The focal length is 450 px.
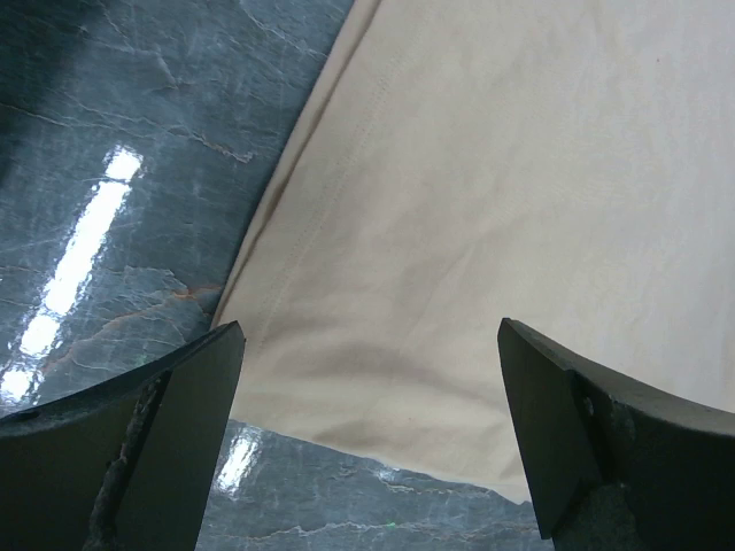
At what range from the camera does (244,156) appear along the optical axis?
0.649 ft

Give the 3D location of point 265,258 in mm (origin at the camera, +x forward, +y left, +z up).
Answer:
(209, 50, 8)

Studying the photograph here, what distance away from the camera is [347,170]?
0.216 m

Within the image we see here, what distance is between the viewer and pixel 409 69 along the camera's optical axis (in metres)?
0.219

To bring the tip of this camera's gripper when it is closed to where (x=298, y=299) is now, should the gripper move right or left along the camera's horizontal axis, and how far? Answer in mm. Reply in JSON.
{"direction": "left", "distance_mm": 35}

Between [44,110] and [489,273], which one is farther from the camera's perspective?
[489,273]

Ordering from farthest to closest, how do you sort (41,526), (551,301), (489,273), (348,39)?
(551,301) → (489,273) → (348,39) → (41,526)

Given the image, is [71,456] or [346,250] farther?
[346,250]

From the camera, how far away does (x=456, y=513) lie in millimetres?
281

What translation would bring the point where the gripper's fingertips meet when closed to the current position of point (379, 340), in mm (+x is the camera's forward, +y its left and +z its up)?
(89, -5, -15)

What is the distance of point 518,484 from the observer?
295mm

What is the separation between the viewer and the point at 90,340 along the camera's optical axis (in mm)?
187

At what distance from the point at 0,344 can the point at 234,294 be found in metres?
0.091

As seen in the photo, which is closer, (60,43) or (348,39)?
(60,43)

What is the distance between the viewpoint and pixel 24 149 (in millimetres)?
168

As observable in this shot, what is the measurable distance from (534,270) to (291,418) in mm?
162

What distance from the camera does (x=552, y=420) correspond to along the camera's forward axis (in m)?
0.105

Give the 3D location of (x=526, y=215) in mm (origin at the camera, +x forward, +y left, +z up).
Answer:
(260, -88, 36)

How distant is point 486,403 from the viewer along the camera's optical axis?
0.894 ft

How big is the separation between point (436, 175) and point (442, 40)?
6.6 cm

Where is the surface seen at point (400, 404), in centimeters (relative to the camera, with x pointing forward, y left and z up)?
(24.9, -1.5, -7.1)

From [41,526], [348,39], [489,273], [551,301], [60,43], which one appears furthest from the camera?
[551,301]

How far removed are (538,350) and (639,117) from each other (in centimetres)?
24.1

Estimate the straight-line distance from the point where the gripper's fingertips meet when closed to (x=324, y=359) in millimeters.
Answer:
85

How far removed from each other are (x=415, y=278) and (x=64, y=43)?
0.179 meters

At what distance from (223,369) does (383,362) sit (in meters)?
0.122

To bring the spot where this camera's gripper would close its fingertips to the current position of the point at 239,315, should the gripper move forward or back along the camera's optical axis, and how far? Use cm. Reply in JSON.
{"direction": "forward", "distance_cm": 5.8}
